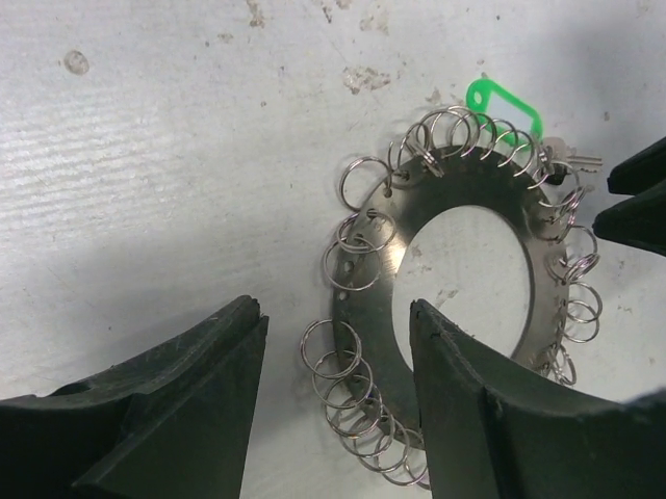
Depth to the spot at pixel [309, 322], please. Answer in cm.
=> 17.3 cm
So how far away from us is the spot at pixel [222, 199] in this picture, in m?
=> 0.158 m
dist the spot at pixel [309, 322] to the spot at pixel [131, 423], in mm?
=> 112 mm
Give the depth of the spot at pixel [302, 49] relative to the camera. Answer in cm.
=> 16.9 cm
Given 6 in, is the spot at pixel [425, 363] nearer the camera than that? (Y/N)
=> Y
